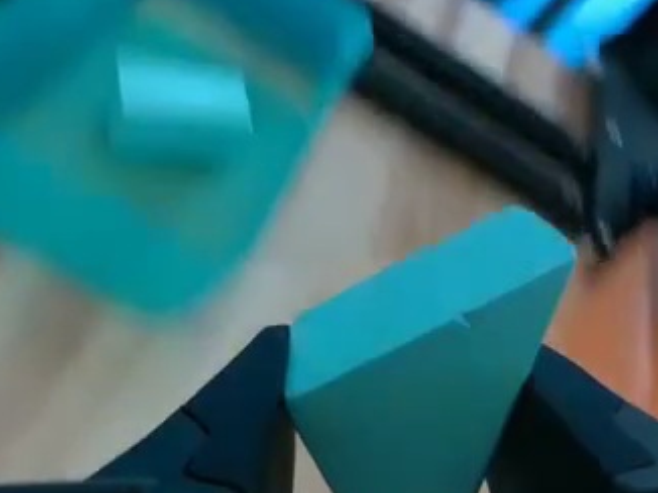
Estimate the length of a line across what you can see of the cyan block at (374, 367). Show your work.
Real size ~ 3.0 cm
Edge pixels: (293, 332), (502, 422)
Apparent size = sqrt((502 - 293)**2 + (422 - 332)**2) = 228 px
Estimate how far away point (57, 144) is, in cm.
28.8
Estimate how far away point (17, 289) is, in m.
0.252
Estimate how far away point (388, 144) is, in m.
0.387
